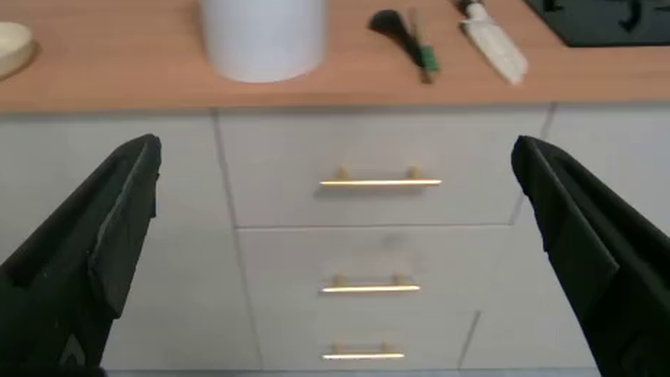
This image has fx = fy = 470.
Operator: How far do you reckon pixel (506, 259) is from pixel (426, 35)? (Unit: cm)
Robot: About 35.2 cm
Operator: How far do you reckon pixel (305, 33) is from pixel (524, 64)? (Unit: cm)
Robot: About 24.1 cm
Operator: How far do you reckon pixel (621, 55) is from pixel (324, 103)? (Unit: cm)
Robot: About 35.7 cm
